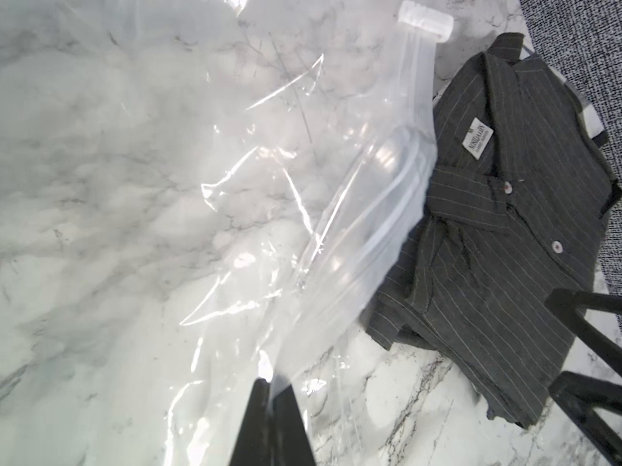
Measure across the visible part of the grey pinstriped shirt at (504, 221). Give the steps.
True size ≈ 29.6 cm
Edge pixels: (458, 365), (552, 73)
Apparent size = √((552 − 458)² + (365 − 73)²) = 307 px
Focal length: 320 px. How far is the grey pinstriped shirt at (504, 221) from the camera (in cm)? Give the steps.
Distance = focal length × true size ÷ apparent size = 320 × 29.6 ÷ 307 = 30.9 cm
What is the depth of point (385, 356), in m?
0.26
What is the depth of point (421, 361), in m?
0.28
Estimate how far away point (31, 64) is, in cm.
17.5
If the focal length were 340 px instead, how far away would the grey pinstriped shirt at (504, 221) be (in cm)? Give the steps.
Distance = focal length × true size ÷ apparent size = 340 × 29.6 ÷ 307 = 32.8 cm
